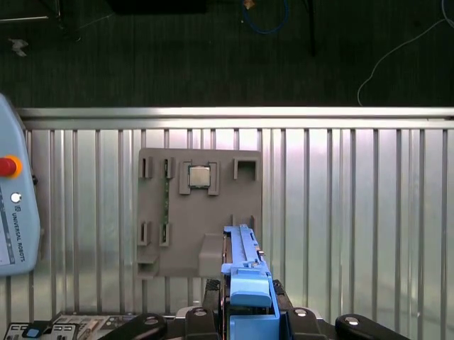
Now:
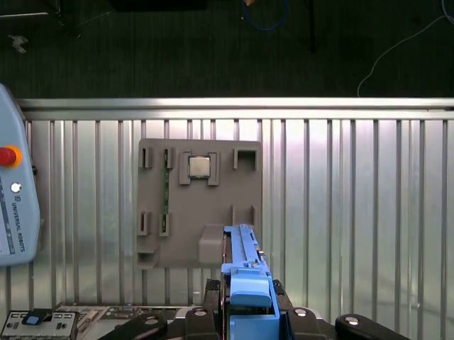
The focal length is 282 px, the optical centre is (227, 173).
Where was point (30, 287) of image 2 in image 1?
[30, 297]
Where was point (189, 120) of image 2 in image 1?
[189, 130]
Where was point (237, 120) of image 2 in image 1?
[237, 130]
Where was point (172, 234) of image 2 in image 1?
[172, 244]
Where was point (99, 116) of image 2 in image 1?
[99, 125]
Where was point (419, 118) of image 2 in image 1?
[419, 127]
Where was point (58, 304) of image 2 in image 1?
[58, 313]
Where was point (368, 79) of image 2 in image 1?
[368, 83]
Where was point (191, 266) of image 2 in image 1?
[191, 275]
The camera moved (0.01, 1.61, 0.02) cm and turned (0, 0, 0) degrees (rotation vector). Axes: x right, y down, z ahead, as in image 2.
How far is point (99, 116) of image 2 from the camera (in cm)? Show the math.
Match in image 1: (99, 125)
Lens distortion: small
Without the rotation = (99, 125) rotated by (0, 0, 0) degrees = (99, 125)
Disparity in y = 125 − 116 = 9 px, too small to triangulate
Depth ≈ 47.8 cm
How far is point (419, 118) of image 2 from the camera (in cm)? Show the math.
Match in image 1: (419, 127)
Lens distortion: small
Without the rotation = (419, 127) rotated by (0, 0, 0) degrees = (419, 127)
Disparity in y = 127 − 118 = 9 px, too small to triangulate
Depth ≈ 47.7 cm
